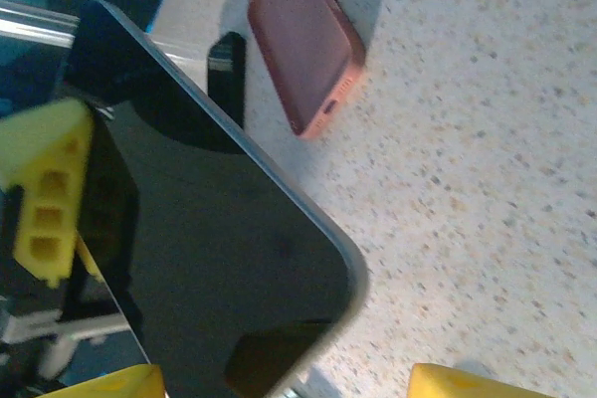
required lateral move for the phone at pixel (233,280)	left
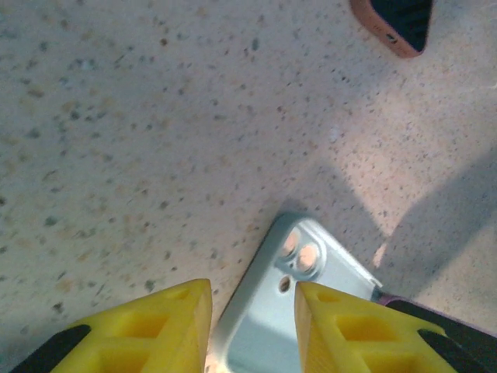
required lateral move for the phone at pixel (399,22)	right
